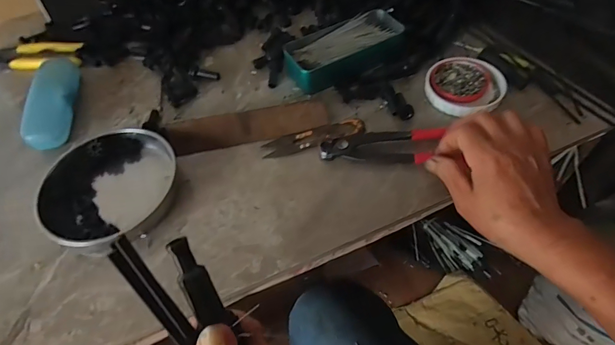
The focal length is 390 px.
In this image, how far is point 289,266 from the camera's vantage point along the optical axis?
0.36 metres

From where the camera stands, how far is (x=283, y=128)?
456mm

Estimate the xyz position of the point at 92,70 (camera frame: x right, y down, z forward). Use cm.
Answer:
(-31.0, -14.7, 56.4)

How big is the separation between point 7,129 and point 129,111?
16.4cm

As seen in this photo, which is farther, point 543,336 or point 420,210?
point 543,336

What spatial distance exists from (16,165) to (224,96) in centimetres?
26.2

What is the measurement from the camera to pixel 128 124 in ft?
1.64

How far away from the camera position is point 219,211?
1.324 ft

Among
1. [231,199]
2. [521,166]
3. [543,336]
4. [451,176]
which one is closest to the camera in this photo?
[521,166]

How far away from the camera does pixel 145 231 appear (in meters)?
0.39

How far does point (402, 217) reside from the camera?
38.7 cm

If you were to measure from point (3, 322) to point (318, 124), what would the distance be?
1.179ft

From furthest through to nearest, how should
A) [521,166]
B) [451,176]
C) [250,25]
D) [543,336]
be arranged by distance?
[543,336], [250,25], [451,176], [521,166]

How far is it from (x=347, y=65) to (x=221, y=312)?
34.4 centimetres

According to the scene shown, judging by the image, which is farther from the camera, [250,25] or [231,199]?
[250,25]

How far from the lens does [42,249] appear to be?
0.40m

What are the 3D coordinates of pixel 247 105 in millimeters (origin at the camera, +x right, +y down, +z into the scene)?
(-77, -85, 497)

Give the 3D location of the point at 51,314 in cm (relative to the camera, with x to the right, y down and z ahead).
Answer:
(-22.9, 12.7, 35.0)

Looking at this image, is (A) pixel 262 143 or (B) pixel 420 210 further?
(A) pixel 262 143

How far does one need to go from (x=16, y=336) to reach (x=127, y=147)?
21.0 centimetres

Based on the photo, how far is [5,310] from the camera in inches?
14.10

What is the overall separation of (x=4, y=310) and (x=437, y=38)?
0.57m

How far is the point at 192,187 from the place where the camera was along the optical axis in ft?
1.38
